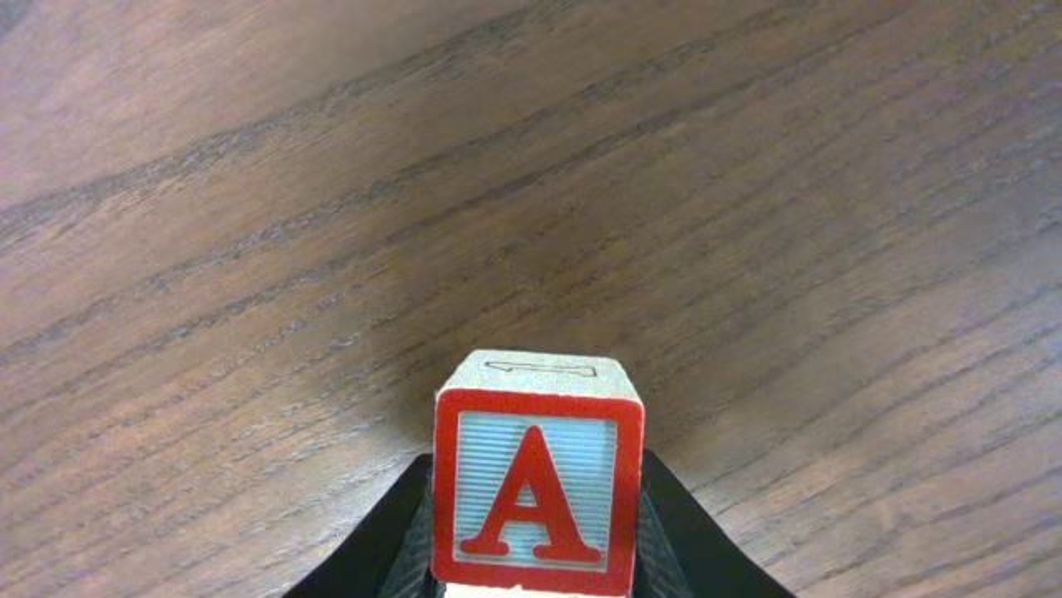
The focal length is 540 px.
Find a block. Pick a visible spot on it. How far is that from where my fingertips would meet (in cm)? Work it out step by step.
Where the fingertips would meet: at (524, 494), depth ≈ 9.5 cm
Block: at (540, 414), depth ≈ 7.7 cm
Forward = object depth − fingertip depth = 7.7 − 9.5 = -1.8 cm
Right of the fingertips ≈ 0.2 cm
Down from the fingertips ≈ -1.8 cm
Straight-line distance = √(forward² + right² + down²) = √((-1.8)² + 0.2² + (-1.8)²) = 2.6 cm
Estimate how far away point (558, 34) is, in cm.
10.0
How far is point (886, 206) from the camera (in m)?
0.099
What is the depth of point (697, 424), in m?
0.105
